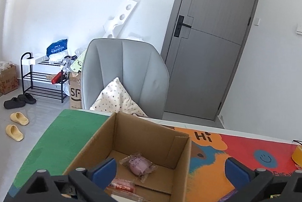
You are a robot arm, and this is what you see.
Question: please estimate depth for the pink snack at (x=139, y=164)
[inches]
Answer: 12.4 in

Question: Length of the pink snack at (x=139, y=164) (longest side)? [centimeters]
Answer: 5.1 cm

